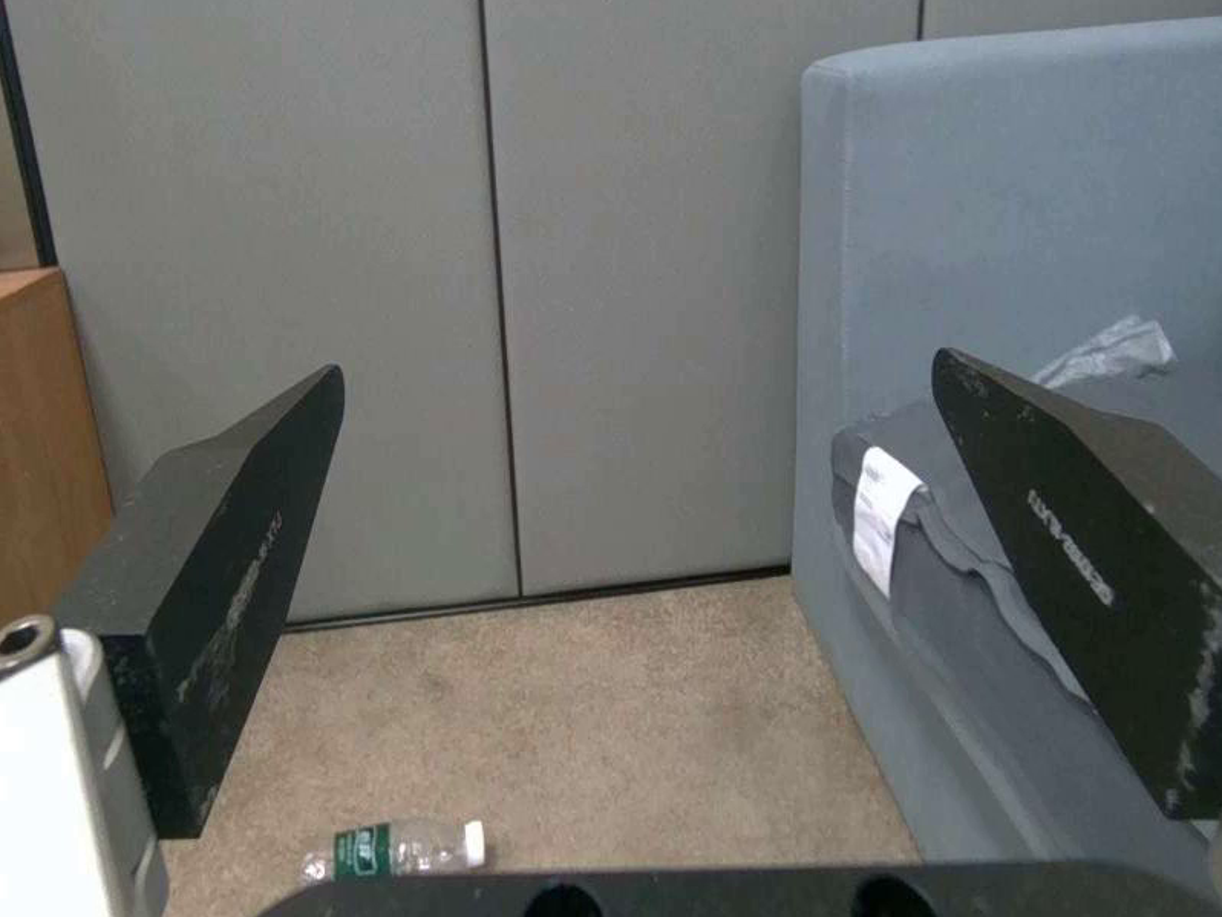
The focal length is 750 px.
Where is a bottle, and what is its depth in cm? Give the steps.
Pixel: (395, 847)
Endpoints: (305, 857), (486, 841)
Size in pixels = √((486 - 305)² + (857 - 841)²) = 182 px
Real size ≈ 18.2 cm
Distance from the camera = focal length × real size / size in pixels = 750 × 18.2 / 182 = 75.0 cm
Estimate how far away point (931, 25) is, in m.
0.84
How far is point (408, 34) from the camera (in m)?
0.77
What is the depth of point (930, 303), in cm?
76.7
